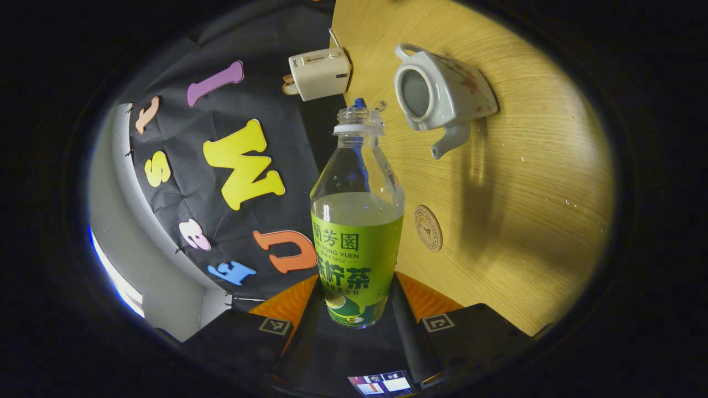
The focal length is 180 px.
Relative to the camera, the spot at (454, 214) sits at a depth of 0.21m.
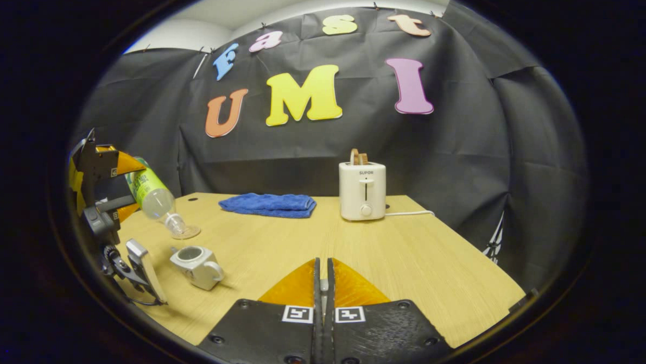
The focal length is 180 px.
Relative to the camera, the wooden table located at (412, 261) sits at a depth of 0.23m.
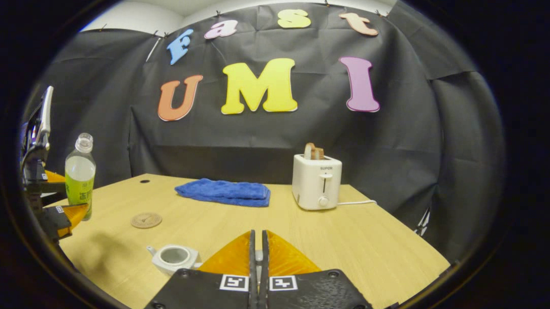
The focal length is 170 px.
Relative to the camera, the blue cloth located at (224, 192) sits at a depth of 0.54m.
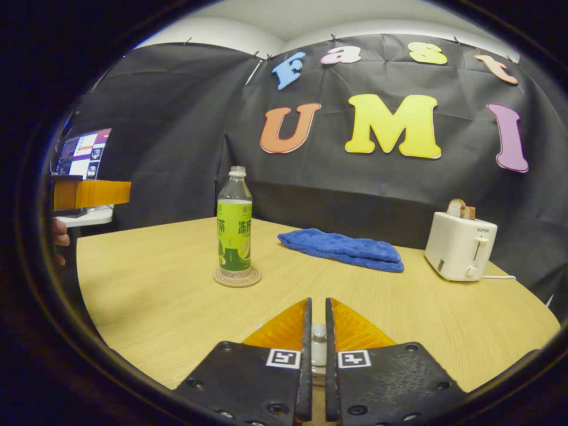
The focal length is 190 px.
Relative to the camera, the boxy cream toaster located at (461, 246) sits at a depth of 0.26m.
